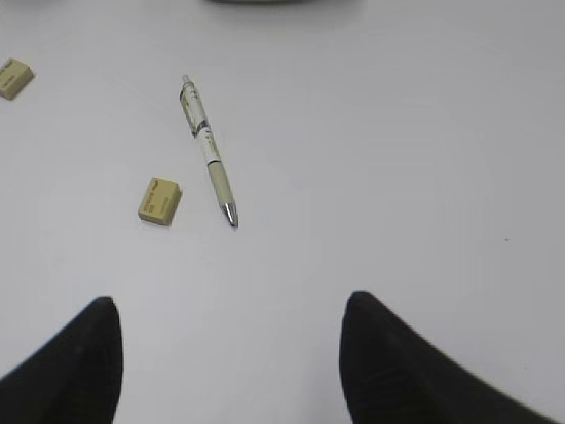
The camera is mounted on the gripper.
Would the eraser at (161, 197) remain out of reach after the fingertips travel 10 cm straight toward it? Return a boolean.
True
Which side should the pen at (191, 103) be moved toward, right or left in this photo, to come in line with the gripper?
Right.
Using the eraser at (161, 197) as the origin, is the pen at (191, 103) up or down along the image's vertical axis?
Up.
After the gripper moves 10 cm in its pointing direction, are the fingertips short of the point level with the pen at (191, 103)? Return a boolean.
True
